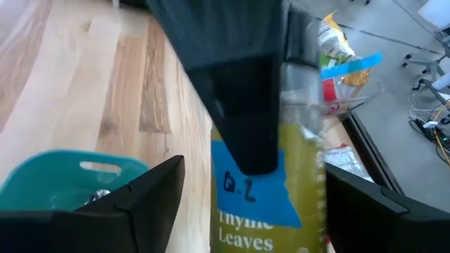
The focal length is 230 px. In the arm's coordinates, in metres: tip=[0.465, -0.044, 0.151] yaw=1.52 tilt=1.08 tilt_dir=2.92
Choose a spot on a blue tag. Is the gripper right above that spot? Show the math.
Blue tag: pixel (242, 184)
Going straight down, the gripper lands at: (246, 166)
Gap right in the image ≈ -0.014 m
Gap up in the image ≈ -0.023 m
Image right, in the arm's axes = (cos(yaw), sin(yaw)) = (cos(1.52), sin(1.52)) = (0.051, 0.999)
Image up, in the arm's axes = (-sin(yaw), cos(yaw)) = (-0.999, 0.051)
Move = gap right × image right + gap up × image up = -0.014 × (0.051, 0.999) + (-0.023) × (-0.999, 0.051) = (0.022, -0.015) m
Target = tip + move = (0.465, -0.044) + (0.022, -0.015) = (0.487, -0.059) m
Length of the move = √(0.022² + (-0.015)²) = 0.027 m
Lined up (within 0.02 m)? 0.027 ≥ 0.02, so no
